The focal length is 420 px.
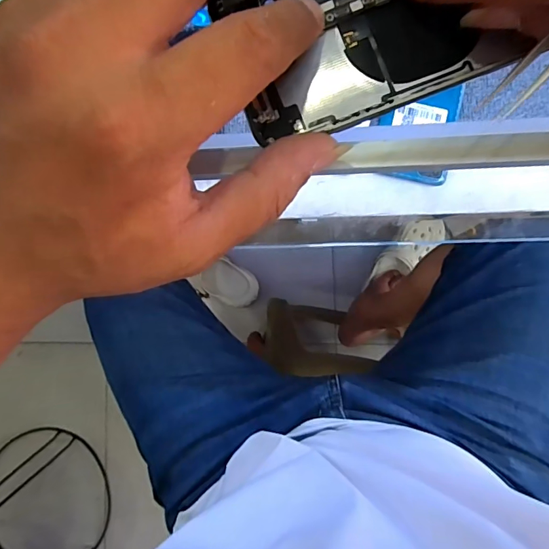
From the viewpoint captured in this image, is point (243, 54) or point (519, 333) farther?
point (519, 333)

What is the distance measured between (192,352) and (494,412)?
36.4 cm

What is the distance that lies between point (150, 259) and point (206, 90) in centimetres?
5.5

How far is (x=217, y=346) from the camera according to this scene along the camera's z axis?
23.45 inches

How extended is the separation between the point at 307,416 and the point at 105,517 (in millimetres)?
862

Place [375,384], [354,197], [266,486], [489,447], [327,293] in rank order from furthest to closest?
[327,293], [375,384], [489,447], [354,197], [266,486]

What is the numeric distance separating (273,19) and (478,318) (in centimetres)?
50.9

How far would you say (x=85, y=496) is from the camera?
115.1 cm

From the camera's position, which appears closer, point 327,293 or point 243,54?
point 243,54

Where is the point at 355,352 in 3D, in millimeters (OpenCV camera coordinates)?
(199, 183, 1109)

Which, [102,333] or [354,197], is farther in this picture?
[102,333]

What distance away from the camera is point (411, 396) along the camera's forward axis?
0.540m

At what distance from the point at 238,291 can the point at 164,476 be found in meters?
0.547

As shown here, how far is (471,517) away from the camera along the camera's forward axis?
0.914 ft

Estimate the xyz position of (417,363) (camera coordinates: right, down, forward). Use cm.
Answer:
(17.8, 10.5, 56.1)

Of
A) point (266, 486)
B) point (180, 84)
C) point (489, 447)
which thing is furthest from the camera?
point (489, 447)

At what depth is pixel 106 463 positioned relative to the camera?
1148mm

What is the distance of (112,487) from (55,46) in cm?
125.0

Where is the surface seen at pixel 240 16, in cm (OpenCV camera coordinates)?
(-1.0, -7.3, 10.8)

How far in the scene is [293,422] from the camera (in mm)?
527

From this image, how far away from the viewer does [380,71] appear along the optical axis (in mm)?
152

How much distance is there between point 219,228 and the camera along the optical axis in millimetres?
138

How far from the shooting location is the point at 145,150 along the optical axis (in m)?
0.100
